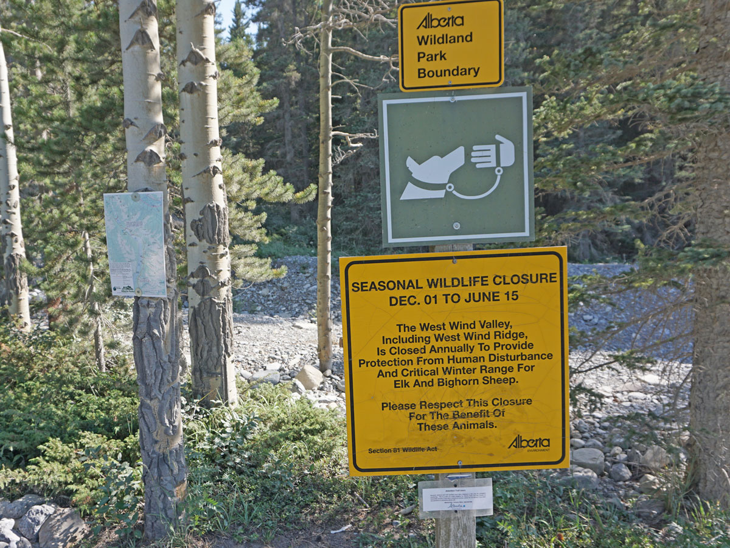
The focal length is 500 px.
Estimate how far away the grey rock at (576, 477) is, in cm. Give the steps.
Edge pixels: (561, 477), (597, 485)
Actual size ≈ 36.1 cm
Size in pixels = sqrt((597 - 561)^2 + (485 - 477)^2) = 37 px
Distance = focal length * actual size / size in pixels = 500 * 36.1 / 37 = 487.8 cm
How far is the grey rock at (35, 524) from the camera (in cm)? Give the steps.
Edge pixels: (48, 504), (27, 538)
Actual size ≈ 29.2 cm
Size in pixels = sqrt((48 - 27)^2 + (538 - 504)^2) = 40 px
Distance = focal length * actual size / size in pixels = 500 * 29.2 / 40 = 365.0 cm
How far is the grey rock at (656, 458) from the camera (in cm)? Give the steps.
Edge pixels: (640, 459), (670, 459)
Actual size ≈ 34.1 cm
Size in pixels = 670 - 640 = 30 px
Distance = focal length * actual size / size in pixels = 500 * 34.1 / 30 = 568.3 cm
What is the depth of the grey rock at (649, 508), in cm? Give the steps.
Edge pixels: (633, 510), (664, 504)
Actual size ≈ 28.1 cm
Size in pixels = sqrt((664 - 633)^2 + (510 - 504)^2) = 32 px
Distance = focal length * actual size / size in pixels = 500 * 28.1 / 32 = 439.1 cm
